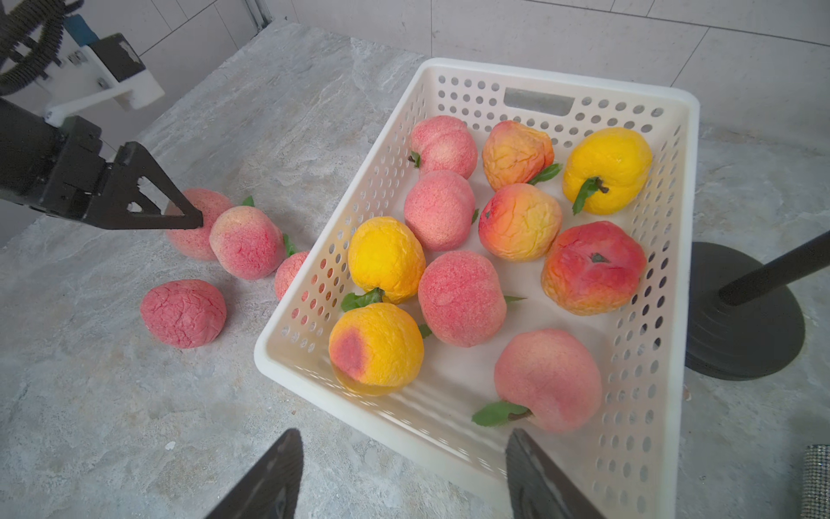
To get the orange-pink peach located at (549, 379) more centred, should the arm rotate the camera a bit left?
No.
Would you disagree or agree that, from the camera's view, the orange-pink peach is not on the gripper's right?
Disagree.
